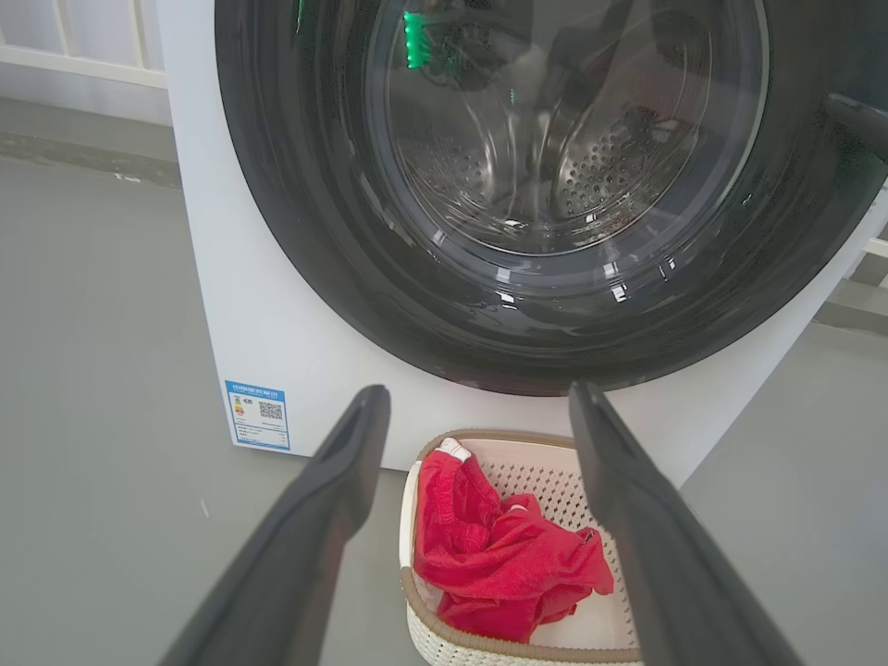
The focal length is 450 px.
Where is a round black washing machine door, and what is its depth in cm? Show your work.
Location: (331, 229)
Endpoints: (254, 198), (872, 198)
Apparent span = 872 - 254 = 618 px
Actual span: about 48.0 cm
Depth = focal length * actual span / apparent span = 450 * 48.0 / 618 = 35.0 cm
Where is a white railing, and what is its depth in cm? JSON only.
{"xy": [26, 56], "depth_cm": 104.4}
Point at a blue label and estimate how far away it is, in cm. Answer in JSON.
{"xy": [257, 414], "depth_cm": 55.5}
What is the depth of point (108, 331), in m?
0.740
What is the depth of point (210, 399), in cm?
67.4
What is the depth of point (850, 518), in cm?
75.8
